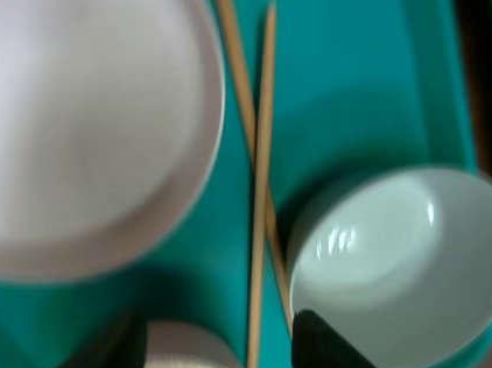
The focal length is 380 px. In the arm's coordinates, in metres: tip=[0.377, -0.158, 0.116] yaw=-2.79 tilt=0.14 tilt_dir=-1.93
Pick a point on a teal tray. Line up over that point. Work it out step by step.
Teal tray: at (360, 85)
Where the gripper would land: (200, 186)
Gap right in the image: about 0.083 m
Gap up in the image: about 0.048 m
Image right, in the arm's axes = (cos(yaw), sin(yaw)) = (cos(-2.79), sin(-2.79)) = (-0.939, -0.344)
Image up, in the arm's axes = (-sin(yaw), cos(yaw)) = (0.344, -0.939)
Move = gap right * image right + gap up * image up = 0.083 * (-0.939, -0.344) + 0.048 * (0.344, -0.939) = (-0.061, -0.074) m
New position = tip + move = (0.377, -0.158) + (-0.061, -0.074) = (0.316, -0.232) m
Length of the move = sqrt((-0.061)^2 + (-0.074)^2) = 0.096 m
Lined up before the move (within 0.02 m)? 0.096 >= 0.02, so no
